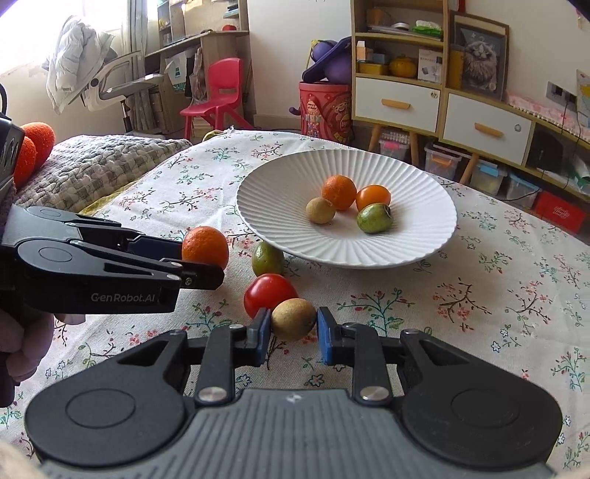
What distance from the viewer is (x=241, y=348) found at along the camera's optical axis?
0.310 feet

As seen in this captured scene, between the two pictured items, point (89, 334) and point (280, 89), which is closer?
point (89, 334)

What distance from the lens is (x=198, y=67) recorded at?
1288mm

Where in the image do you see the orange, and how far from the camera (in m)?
[205,245], 0.192 m

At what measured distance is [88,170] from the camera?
0.352 metres

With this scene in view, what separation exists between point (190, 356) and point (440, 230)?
0.686 feet

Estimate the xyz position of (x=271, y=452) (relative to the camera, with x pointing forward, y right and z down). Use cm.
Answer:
(3.9, -0.4, 3.6)

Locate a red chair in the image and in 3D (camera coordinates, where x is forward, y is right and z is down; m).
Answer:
[217, 95], at (1.357, -0.436, -0.890)

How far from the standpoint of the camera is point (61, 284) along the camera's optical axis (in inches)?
3.11

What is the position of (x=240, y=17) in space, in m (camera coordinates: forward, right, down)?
(1.248, -0.336, -1.479)

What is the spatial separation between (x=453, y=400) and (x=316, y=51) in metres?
1.372

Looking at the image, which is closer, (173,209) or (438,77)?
(173,209)

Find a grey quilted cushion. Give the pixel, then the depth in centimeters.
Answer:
[96, 166], 36.3 centimeters

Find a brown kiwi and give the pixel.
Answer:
(293,318)

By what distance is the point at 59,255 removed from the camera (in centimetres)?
9.1

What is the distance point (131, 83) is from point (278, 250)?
1.742m

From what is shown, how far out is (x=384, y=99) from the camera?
3.160 feet

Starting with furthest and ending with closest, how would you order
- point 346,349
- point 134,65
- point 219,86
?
point 134,65
point 219,86
point 346,349

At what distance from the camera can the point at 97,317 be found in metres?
0.190

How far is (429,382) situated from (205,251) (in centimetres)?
17.0

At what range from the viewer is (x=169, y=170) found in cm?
39.1
